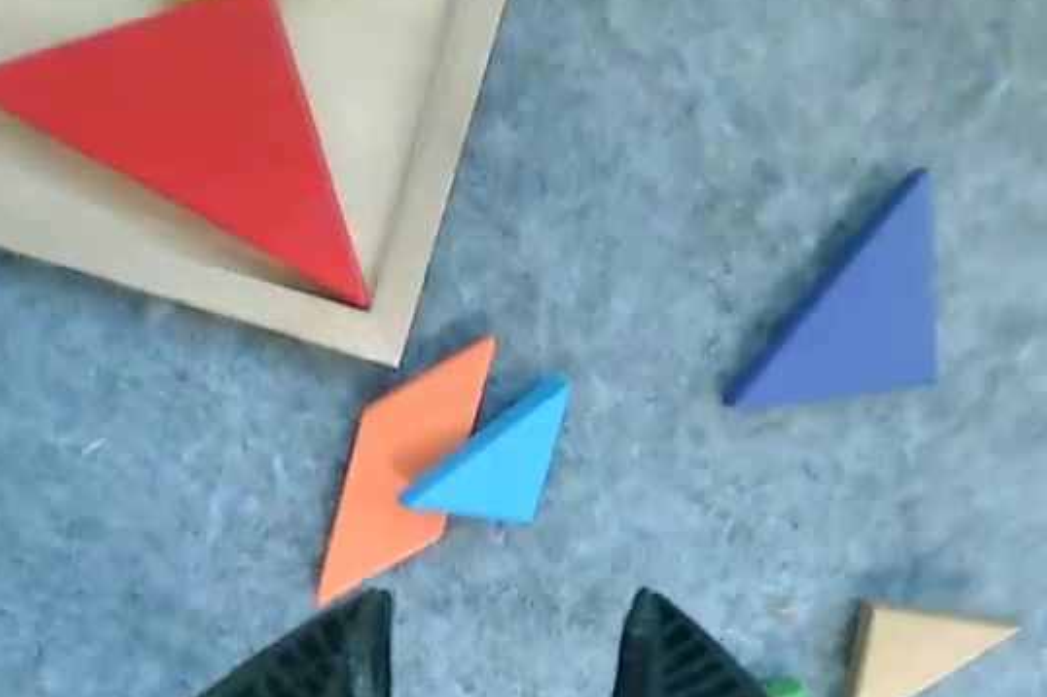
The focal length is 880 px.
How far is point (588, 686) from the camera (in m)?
0.221
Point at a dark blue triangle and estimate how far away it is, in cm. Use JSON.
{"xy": [853, 308], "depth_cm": 19.6}
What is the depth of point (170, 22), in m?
0.178
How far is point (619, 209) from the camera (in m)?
0.199
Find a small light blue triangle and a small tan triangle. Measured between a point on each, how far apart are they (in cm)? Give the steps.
Small light blue triangle: pixel (487, 460), depth ≈ 19.3 cm
Small tan triangle: pixel (915, 655), depth ≈ 21.1 cm
Difference in the image plane ≈ 11.3 cm
Depth difference = 21.1 - 19.3 = 1.8 cm
Total distance = √(difference in the image plane² + depth difference²) = √(11.3² + 1.8²) = 11.4 cm
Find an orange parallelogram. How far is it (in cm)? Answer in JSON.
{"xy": [409, 468], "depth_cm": 20.0}
